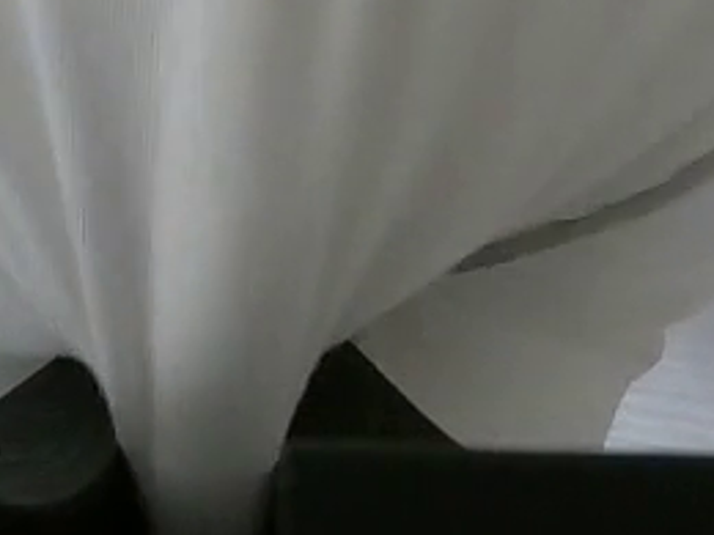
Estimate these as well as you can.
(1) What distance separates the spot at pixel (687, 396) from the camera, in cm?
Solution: 29.7 centimeters from the camera.
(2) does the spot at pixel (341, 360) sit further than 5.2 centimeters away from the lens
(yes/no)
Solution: Yes
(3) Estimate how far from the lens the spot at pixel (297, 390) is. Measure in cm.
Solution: 9.0 centimeters, roughly.
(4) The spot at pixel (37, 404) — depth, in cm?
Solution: About 8.6 centimeters from the camera.
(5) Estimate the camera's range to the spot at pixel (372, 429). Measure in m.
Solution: It's roughly 0.082 meters from the lens.
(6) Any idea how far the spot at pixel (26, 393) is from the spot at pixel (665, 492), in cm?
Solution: Around 6.5 centimeters.
